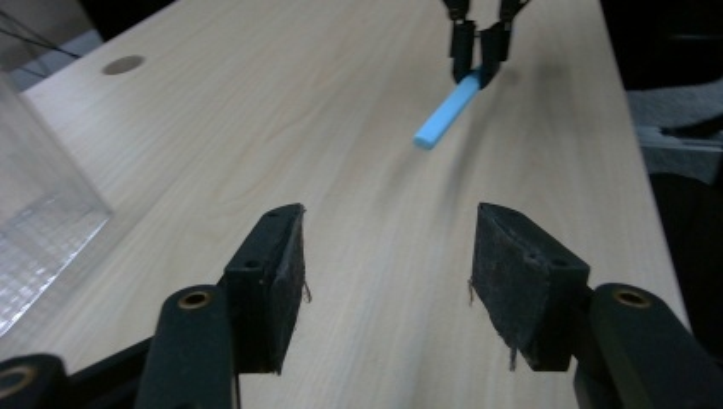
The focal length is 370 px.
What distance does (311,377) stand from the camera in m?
0.164

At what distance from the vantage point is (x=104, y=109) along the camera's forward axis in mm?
360

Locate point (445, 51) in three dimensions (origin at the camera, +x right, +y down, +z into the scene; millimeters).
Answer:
(82, -149, 360)

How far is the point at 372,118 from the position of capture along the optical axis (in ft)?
0.971

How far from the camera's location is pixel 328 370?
0.542 ft

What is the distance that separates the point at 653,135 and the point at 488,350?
131.7 centimetres

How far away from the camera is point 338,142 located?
0.919ft

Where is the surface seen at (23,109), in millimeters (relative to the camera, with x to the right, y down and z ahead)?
(-177, -50, 192)

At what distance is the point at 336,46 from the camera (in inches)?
15.59

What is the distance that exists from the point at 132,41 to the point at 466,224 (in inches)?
19.83

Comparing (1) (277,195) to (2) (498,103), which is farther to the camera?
(2) (498,103)

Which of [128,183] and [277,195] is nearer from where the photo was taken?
[277,195]

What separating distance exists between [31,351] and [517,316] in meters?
0.236

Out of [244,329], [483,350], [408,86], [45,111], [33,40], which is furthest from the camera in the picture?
[33,40]

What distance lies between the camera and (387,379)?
0.160 metres

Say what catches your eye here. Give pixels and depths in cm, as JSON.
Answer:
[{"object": "stick", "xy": [447, 111], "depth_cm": 22.8}]

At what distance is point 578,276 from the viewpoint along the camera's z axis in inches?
2.71

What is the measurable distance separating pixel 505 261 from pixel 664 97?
5.302 feet
